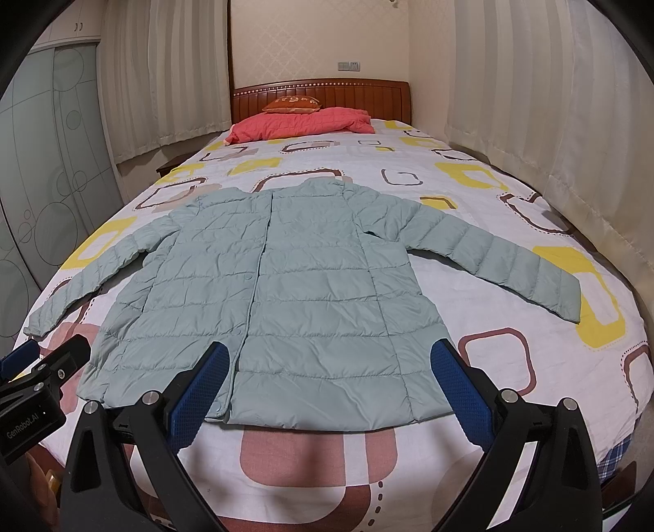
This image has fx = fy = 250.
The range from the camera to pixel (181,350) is 22.7cm.
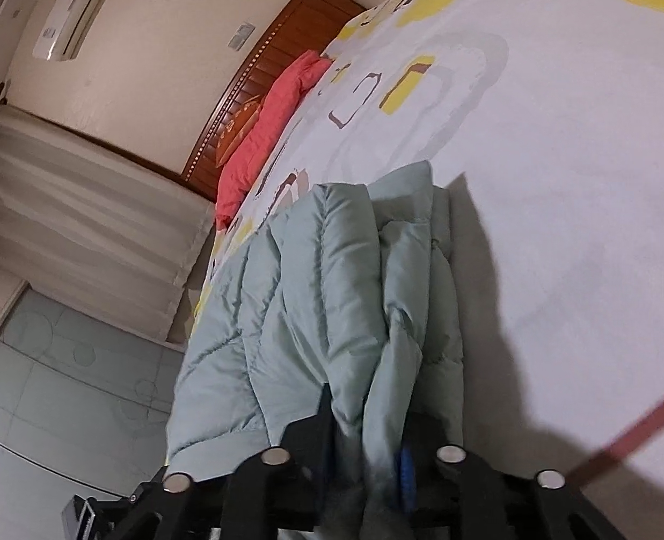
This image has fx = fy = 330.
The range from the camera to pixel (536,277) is 10.2cm.
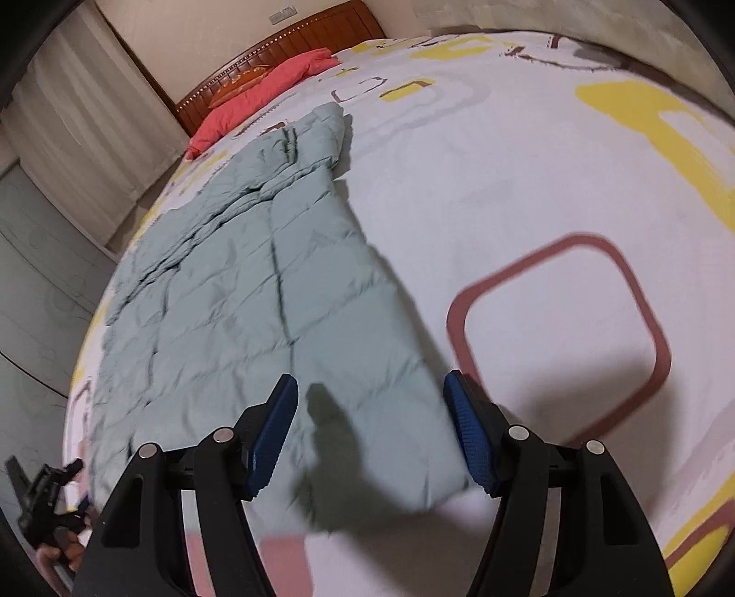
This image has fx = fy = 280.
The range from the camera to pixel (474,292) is 12.7cm.
